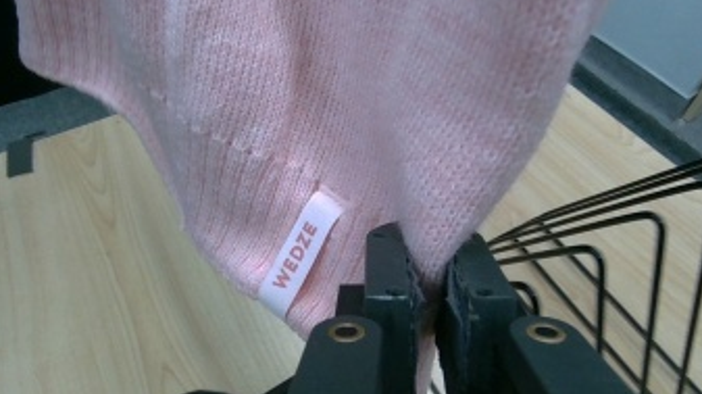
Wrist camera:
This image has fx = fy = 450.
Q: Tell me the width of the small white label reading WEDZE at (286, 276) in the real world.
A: 1.3 centimeters
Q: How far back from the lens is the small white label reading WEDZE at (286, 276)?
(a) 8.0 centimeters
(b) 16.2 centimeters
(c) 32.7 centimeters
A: b
